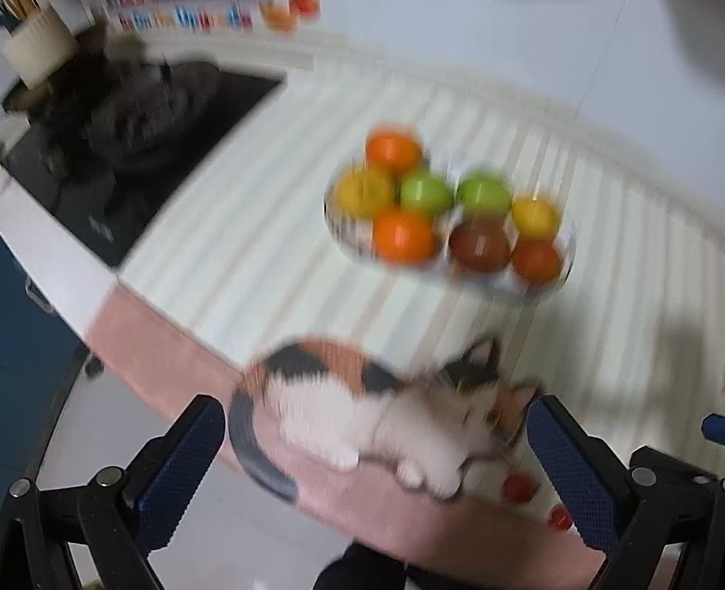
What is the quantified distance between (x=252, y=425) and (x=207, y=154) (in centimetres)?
36.9

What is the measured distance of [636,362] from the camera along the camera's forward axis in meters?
0.333

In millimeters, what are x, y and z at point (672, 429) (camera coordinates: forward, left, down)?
(297, -361, 160)

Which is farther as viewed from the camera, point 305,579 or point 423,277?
point 305,579

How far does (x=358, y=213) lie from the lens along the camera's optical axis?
35.9 centimetres

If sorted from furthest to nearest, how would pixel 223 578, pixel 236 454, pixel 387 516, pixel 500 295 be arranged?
pixel 223 578 > pixel 500 295 > pixel 236 454 > pixel 387 516

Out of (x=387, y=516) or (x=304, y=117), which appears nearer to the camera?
(x=387, y=516)

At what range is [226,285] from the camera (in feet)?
1.270

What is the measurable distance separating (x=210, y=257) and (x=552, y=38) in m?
0.502

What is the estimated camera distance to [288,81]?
52.5cm

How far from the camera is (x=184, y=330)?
1.210 ft

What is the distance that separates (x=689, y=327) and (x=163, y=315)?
0.654m

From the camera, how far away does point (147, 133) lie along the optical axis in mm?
466

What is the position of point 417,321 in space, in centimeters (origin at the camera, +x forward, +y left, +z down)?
(36.5, -5.4, 2.7)

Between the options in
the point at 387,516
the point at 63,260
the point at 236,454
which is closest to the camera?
the point at 387,516

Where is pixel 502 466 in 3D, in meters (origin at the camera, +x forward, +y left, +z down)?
(0.305, -0.131, 0.162)

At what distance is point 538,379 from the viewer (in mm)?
335

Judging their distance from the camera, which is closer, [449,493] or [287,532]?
[449,493]

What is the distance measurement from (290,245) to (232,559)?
1.057m

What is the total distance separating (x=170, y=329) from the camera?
36.9cm

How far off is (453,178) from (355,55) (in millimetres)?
288

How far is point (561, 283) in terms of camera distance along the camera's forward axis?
37.4 centimetres

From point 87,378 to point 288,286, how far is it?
4.228 ft
